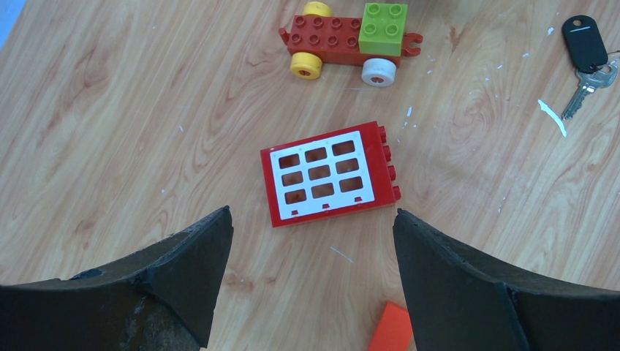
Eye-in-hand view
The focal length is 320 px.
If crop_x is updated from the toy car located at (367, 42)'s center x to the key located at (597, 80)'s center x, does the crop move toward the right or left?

Right

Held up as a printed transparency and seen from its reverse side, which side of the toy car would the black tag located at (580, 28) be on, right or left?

Left

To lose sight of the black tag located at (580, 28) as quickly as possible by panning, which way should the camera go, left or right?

Left

